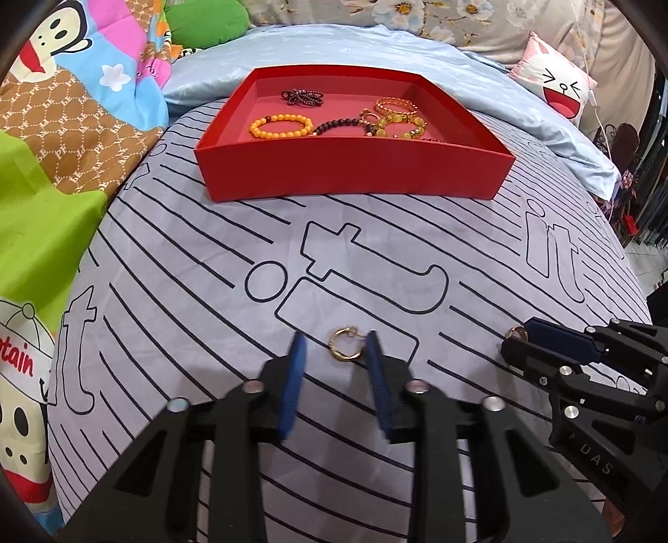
Q: How much more distant than the striped grey sheet @ (175,317) is the red tray @ (355,175)?
A: Estimated 42 mm.
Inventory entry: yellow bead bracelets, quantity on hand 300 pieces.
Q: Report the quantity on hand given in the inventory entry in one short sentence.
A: The quantity on hand is 300 pieces.
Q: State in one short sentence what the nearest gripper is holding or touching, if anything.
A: The nearest gripper's jaws are open and not holding anything.
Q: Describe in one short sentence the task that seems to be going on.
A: The robot seems to be sorting small pieces of jewelry on a bed.
Q: Are the camera and the point at (321,303) less than 200 mm apart? Return a boolean.
A: true
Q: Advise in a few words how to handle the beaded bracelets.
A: Lift gently without pulling the beads.
